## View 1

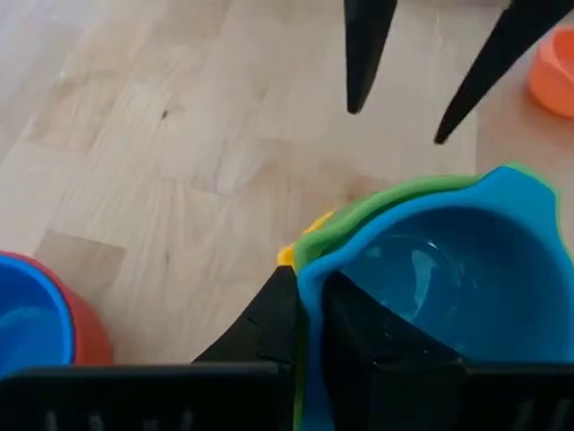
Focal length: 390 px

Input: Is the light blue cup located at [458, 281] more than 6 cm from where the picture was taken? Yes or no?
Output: Yes
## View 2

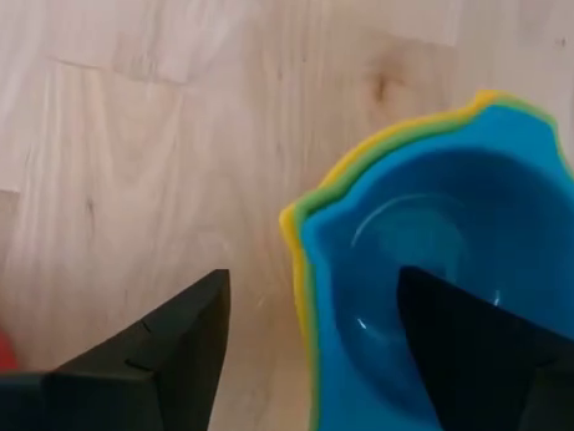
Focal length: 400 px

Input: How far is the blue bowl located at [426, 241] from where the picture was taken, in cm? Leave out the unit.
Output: 12
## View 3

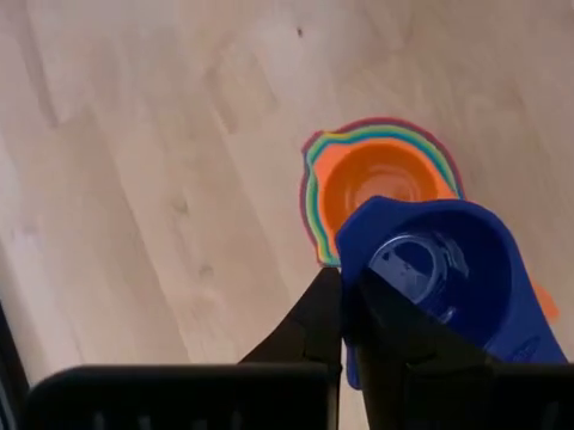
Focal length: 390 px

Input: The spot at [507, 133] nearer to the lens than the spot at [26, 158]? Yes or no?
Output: Yes
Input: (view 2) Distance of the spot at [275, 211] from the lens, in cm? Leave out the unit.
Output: 14
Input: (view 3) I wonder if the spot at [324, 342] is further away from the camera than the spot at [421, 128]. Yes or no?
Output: No
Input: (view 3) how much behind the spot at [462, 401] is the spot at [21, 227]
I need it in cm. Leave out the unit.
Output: 30
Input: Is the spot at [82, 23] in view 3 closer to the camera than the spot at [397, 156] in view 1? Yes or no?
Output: No
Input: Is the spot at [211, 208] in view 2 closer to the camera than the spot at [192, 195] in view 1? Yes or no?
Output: Yes
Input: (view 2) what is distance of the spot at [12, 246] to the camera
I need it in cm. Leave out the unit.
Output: 13
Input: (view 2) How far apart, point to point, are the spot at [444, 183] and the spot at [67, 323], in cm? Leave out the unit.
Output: 12
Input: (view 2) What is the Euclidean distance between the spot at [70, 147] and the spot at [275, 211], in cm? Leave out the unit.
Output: 7
